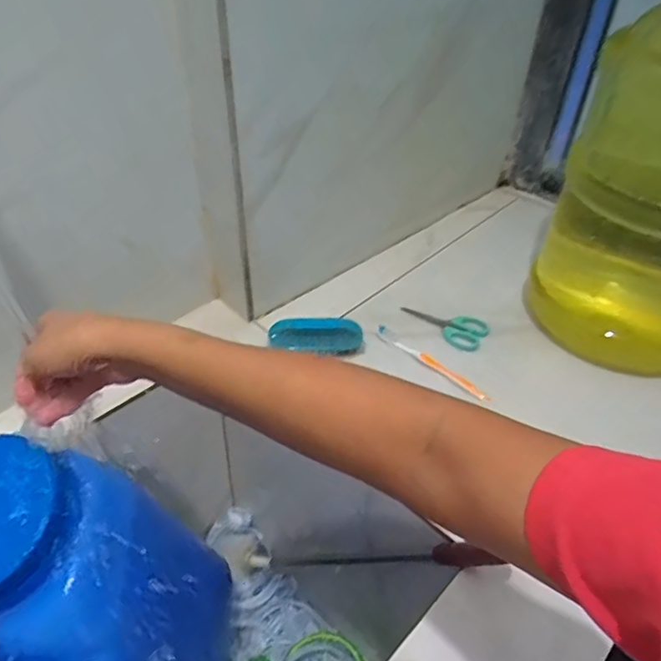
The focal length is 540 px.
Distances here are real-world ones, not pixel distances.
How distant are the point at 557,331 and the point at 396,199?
0.436 metres

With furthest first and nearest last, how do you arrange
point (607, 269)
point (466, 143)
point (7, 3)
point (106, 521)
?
point (466, 143) → point (607, 269) → point (7, 3) → point (106, 521)

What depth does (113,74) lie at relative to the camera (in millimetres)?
564

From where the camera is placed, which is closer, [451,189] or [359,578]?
[359,578]

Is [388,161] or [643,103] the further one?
[388,161]

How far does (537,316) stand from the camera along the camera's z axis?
753mm

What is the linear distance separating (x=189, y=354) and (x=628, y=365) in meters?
0.610

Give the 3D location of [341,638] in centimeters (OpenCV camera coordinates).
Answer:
(1.6, 44.3, 77.8)

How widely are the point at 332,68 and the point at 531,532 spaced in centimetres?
100.2

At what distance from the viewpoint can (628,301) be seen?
819 millimetres

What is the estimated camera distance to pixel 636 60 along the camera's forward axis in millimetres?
564

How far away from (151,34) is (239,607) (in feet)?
2.510

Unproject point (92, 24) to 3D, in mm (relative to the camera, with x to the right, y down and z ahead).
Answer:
(-246, -315, 557)

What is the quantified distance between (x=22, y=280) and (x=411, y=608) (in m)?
0.664

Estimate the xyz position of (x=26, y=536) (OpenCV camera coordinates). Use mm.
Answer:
(-215, 145, 379)

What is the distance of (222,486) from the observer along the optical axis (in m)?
0.877

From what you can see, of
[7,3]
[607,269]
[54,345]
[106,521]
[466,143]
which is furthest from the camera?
[466,143]

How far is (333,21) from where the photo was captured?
39.53 inches

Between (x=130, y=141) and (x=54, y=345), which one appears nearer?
(x=54, y=345)

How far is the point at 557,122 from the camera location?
0.906 meters

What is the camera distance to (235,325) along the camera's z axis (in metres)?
0.766

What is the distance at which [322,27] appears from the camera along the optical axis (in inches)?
40.30

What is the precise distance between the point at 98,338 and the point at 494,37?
812mm
